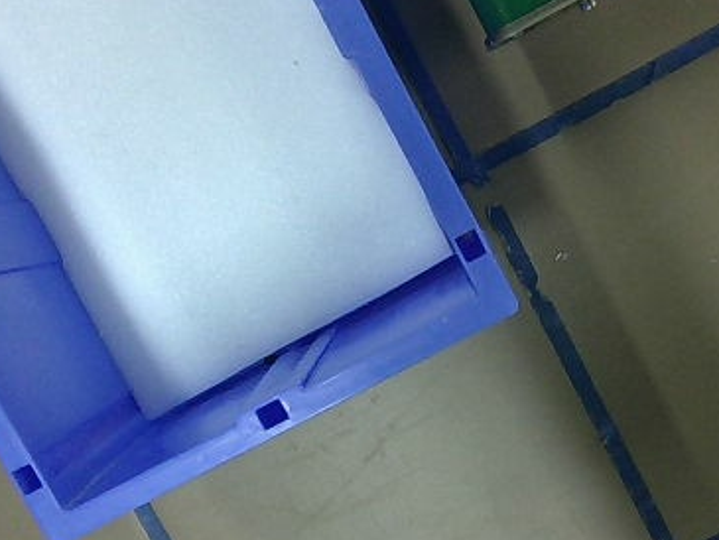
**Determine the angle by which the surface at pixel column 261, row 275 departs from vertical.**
88°

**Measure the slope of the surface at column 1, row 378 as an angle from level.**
87°

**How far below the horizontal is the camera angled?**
82°

